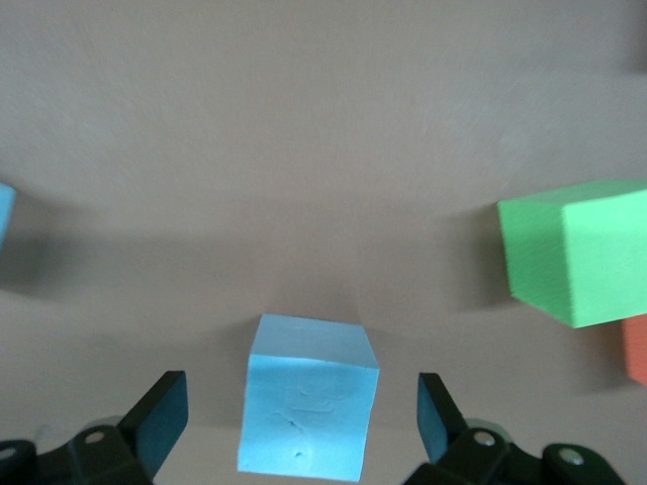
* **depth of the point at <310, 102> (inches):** 8
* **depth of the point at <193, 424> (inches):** 9
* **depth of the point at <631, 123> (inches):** 9
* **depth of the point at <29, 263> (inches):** 9
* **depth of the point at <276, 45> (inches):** 8
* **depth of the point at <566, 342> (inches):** 10
